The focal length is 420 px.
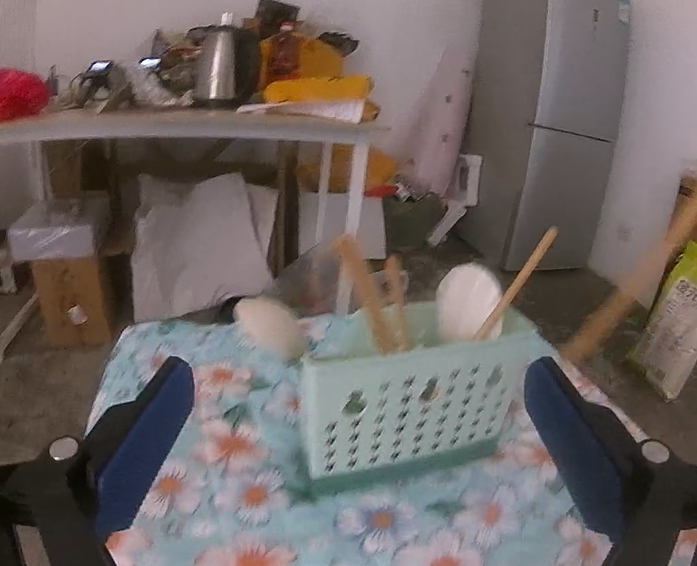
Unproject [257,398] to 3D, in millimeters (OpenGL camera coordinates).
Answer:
(-92, -119, -411)

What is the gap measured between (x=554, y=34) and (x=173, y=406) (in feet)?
6.59

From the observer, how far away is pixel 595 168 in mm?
1827

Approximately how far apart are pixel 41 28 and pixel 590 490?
2.60 metres

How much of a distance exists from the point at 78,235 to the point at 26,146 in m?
1.17

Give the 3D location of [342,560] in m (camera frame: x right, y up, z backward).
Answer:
(-0.005, -0.204, -0.257)

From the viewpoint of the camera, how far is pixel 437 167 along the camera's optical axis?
2.13 meters

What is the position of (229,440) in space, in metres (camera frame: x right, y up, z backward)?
(-0.108, -0.145, -0.352)

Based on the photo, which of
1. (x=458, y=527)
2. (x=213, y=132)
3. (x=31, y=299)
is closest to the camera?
(x=458, y=527)

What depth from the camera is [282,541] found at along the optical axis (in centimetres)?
26.7

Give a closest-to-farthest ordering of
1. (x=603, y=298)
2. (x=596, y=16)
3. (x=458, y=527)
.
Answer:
(x=458, y=527) < (x=596, y=16) < (x=603, y=298)

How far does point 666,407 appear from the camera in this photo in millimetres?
1106

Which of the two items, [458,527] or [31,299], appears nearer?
[458,527]

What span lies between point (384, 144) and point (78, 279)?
1.67 m

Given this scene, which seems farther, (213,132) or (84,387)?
(84,387)

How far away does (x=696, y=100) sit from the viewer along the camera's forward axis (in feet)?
4.20

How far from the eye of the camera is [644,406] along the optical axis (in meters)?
1.12

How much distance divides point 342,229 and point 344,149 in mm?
464

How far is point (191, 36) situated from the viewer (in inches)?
61.69

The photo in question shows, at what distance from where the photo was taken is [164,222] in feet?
4.05

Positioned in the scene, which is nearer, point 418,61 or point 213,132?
point 213,132

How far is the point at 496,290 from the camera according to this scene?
0.29m

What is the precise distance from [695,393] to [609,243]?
1084mm
